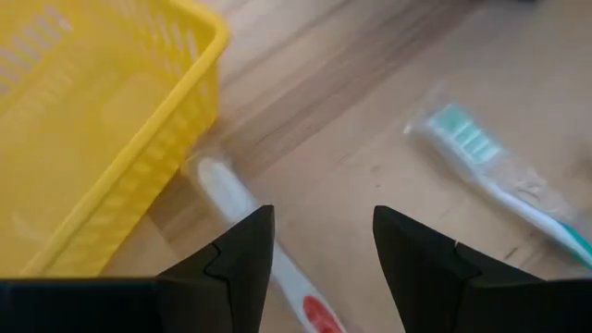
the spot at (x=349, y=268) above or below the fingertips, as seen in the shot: below
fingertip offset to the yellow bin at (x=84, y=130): left 4.5 inches, up 0.9 inches, forward 1.8 inches
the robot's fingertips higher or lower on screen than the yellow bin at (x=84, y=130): lower
